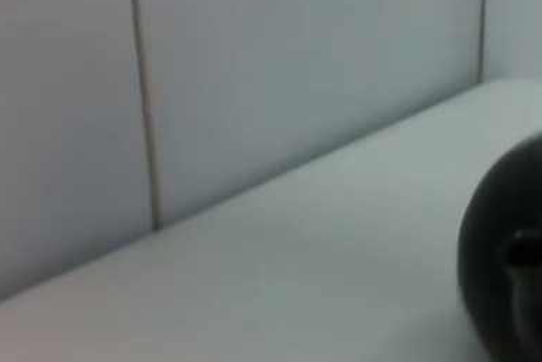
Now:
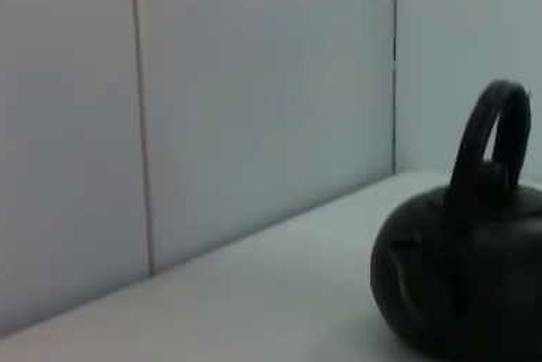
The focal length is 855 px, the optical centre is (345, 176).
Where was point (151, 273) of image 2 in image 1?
[155, 226]
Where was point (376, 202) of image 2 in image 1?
[457, 123]
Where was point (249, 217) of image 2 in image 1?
[290, 147]
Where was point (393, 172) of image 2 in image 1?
[479, 81]
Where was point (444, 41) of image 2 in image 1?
out of view
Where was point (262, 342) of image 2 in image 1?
[290, 356]
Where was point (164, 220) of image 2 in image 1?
[167, 156]
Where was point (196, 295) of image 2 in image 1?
[206, 265]
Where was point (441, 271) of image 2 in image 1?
out of view
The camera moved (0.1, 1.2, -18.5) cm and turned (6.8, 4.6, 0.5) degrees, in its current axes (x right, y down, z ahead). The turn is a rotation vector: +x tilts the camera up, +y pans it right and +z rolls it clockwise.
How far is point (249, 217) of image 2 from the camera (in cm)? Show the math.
Match in image 1: (290, 147)
Lens distortion: small
Corrected for the turn = (290, 147) rotated by (-6.8, -4.6, -0.5) degrees = (220, 250)
Disparity in y = 250 - 217 = 33 px
Pixels from centre = 250 - 176 = 74 px
Depth = (focal length × move down - pixels from centre × move ahead) / disparity = (855 × 1.2 - 74 × (-18.5)) / 33 = (1026 - (-1369)) / 33 = 2395 / 33 = 72.6 cm
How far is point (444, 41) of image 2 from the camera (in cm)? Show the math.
Match in image 1: out of view, so can't triangulate
Depth by eye ≈ 91.9 cm
